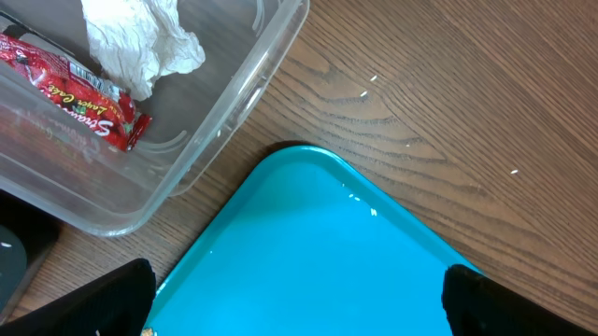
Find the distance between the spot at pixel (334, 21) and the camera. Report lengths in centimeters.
About 23.5 centimeters.

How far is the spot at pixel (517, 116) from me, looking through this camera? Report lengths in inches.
About 10.7 inches.

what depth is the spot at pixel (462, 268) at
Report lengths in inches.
About 3.5 inches.

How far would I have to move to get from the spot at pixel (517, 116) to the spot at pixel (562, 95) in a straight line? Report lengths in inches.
About 1.9 inches.

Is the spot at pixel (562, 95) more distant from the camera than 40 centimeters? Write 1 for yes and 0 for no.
0

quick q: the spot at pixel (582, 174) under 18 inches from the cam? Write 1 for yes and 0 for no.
1

